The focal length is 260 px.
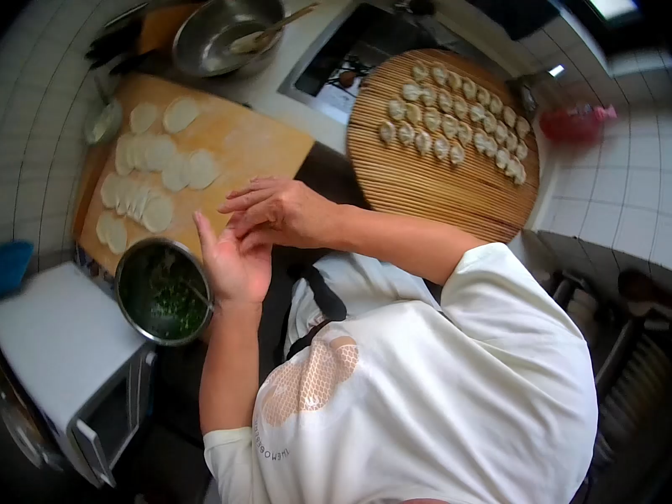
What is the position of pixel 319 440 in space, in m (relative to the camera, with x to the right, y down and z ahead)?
(-0.015, 0.174, 0.191)

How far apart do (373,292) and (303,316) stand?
0.394 feet

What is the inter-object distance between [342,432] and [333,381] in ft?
0.185

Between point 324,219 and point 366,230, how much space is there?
0.159 ft

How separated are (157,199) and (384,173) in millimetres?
478

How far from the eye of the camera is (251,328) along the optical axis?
0.940 feet

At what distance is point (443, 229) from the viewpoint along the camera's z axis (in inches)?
11.70

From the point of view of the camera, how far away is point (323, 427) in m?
0.204

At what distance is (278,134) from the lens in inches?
16.65

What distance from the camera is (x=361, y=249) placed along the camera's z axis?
293 millimetres

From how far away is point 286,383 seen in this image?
0.867 ft

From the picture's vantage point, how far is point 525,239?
552 mm

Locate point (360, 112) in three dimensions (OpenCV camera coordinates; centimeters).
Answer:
(5.3, -29.5, 48.6)

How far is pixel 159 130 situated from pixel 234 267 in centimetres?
40.8

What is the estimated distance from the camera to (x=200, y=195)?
1.448 ft

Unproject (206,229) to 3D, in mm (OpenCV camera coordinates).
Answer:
(-138, -25, 252)

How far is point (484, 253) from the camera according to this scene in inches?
10.87

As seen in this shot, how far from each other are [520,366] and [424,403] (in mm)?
84
